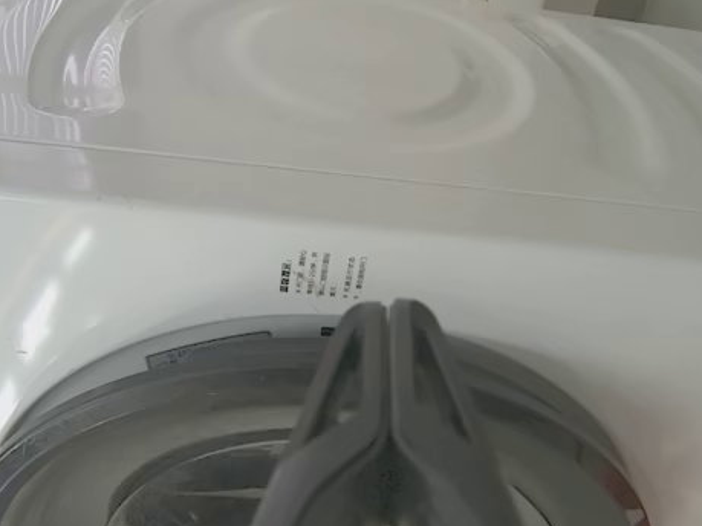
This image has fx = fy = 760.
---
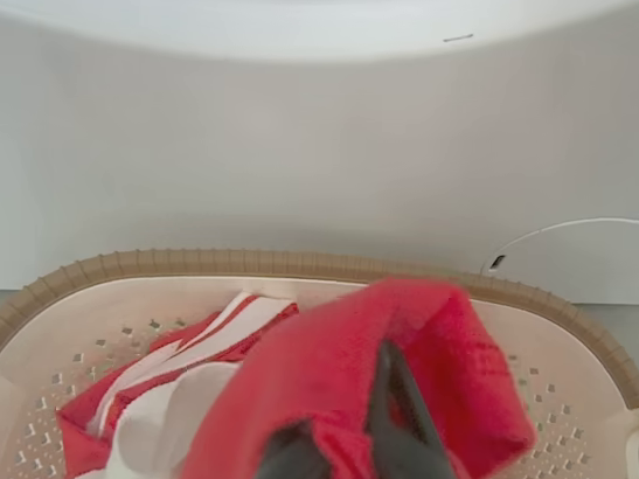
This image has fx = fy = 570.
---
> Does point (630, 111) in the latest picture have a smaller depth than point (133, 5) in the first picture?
Yep
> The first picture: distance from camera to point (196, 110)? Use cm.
49.2 cm
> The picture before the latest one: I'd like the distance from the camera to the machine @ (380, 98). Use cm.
53.9 cm
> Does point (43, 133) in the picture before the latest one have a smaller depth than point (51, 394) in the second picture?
Nope
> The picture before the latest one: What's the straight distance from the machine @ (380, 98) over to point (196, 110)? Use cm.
13.1 cm
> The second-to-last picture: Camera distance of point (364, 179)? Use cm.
43.9 cm
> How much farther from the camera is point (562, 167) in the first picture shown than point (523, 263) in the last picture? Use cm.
12.5 cm
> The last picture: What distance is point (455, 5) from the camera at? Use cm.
21.6 cm
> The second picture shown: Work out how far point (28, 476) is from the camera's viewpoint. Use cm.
27.4 cm
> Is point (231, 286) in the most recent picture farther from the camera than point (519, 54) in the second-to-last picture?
Nope
